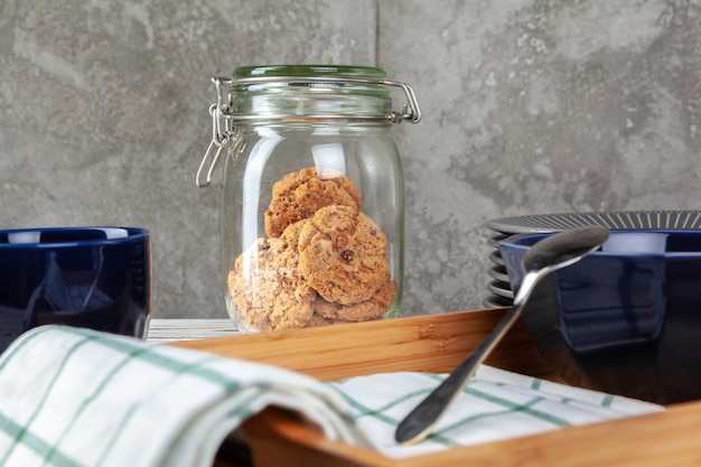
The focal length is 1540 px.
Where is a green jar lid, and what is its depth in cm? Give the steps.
Location: (310, 71)
Edges: (234, 71), (385, 73)
Apparent span = √((385 - 234)² + (73 - 71)²) = 151 px
Actual span ≈ 9.7 cm
Depth = focal length × actual span / apparent span = 1540 × 9.7 / 151 = 98.9 cm
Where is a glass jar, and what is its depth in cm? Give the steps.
Location: (309, 195)
Edges: (305, 65), (314, 325)
Apparent span = √((314 - 305)² + (325 - 65)²) = 260 px
Actual span ≈ 16.8 cm
Depth = focal length × actual span / apparent span = 1540 × 16.8 / 260 = 99.5 cm
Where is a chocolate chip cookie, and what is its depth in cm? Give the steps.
Location: (343, 254)
Edges: (320, 208), (364, 300)
Apparent span = √((364 - 320)² + (300 - 208)²) = 102 px
Actual span ≈ 6.3 cm
Depth = focal length × actual span / apparent span = 1540 × 6.3 / 102 = 95.1 cm
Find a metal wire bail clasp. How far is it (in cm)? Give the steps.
Location: (217, 132)
Edges: (205, 187), (227, 78)
Apparent span = √((227 - 205)² + (187 - 78)²) = 111 px
Actual span ≈ 7.7 cm
Depth = focal length × actual span / apparent span = 1540 × 7.7 / 111 = 106.8 cm
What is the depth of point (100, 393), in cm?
63.1
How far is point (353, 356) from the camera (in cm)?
74.4
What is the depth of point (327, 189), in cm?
97.4
